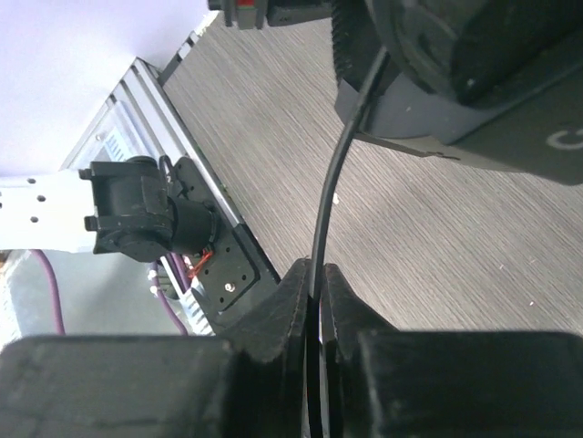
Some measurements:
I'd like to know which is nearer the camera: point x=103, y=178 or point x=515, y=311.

The nearer one is point x=515, y=311.

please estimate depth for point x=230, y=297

The camera is 44 cm from point x=230, y=297.

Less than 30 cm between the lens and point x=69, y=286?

no

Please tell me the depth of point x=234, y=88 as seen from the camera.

I'd say 50 cm.

